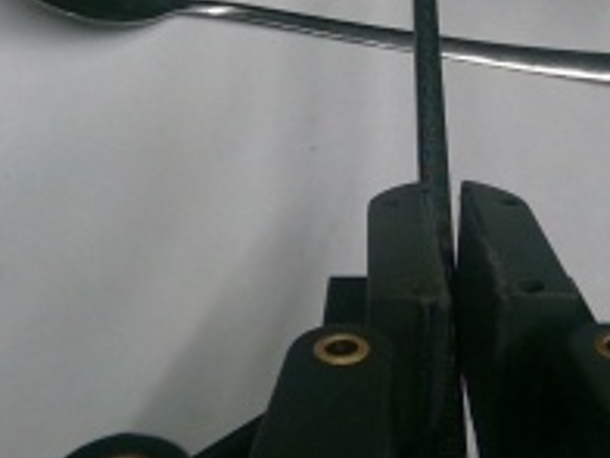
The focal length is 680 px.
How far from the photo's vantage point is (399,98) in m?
0.18

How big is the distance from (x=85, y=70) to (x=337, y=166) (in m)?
0.07

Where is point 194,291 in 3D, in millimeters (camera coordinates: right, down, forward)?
(-23, 13, 146)

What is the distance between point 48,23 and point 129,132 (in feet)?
0.13

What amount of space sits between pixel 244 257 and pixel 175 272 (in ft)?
0.05

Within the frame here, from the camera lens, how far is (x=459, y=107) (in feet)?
0.59

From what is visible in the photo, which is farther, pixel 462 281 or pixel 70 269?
pixel 70 269

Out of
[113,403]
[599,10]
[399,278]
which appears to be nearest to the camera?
[399,278]

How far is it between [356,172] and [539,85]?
65 millimetres

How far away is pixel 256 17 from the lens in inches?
7.19

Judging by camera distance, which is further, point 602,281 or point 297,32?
point 297,32

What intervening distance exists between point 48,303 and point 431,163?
8.4 cm

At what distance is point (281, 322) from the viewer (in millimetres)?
145

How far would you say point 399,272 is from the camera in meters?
0.08

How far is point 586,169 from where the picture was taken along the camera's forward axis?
174 mm

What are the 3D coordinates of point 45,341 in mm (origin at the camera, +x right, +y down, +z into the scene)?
(-50, 21, 137)

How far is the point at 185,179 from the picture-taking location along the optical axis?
0.16 meters

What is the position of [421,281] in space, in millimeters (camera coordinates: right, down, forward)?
(14, 6, 79)

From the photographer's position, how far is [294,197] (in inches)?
6.27

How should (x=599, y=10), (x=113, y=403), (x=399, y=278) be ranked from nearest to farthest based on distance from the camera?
(x=399, y=278)
(x=113, y=403)
(x=599, y=10)

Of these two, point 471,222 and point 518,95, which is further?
point 518,95

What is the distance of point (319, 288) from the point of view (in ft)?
0.49
